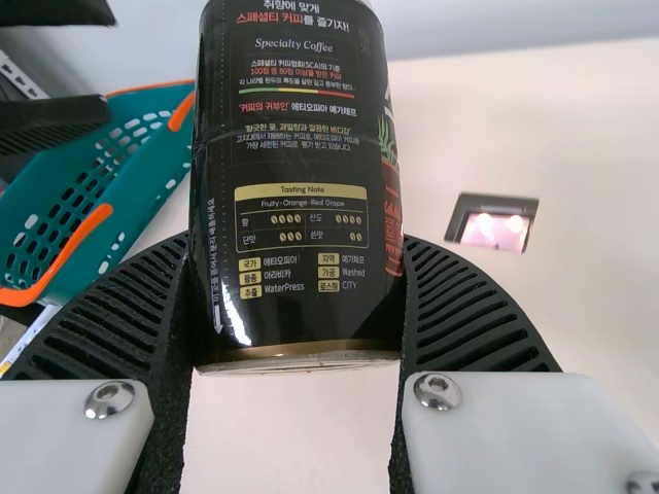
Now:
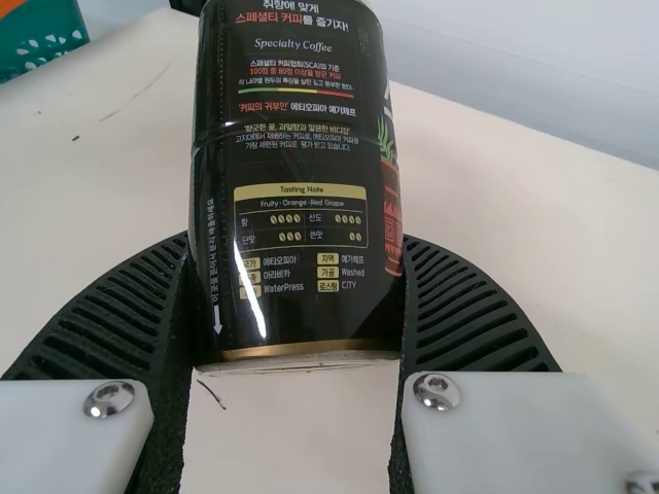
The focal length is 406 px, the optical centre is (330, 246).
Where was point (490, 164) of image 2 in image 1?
[588, 83]
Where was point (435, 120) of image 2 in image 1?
[522, 68]
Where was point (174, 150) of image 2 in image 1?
hidden
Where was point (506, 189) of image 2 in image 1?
[611, 98]
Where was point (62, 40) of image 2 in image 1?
hidden
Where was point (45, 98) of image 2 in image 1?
hidden
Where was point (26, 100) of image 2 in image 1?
hidden
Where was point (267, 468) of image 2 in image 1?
hidden
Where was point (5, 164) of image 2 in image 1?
hidden
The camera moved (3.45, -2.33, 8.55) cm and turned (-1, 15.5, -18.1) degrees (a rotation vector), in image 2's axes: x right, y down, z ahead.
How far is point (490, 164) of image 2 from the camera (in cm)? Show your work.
In image 1: (588, 83)
Lens distortion: small
Corrected for the turn = (588, 83) rotated by (1, -15.5, 18.1) degrees = (488, 158)
Shift in y = 158 - 164 = -6 px, too small to triangulate
Depth by eye: about 32.0 cm
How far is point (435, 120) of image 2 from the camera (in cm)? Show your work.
In image 1: (522, 68)
Lens distortion: small
Corrected for the turn = (522, 68) rotated by (1, -15.5, 18.1) degrees = (444, 124)
Shift in x = 444 - 435 = 9 px, too small to triangulate
Depth by eye: about 35.2 cm
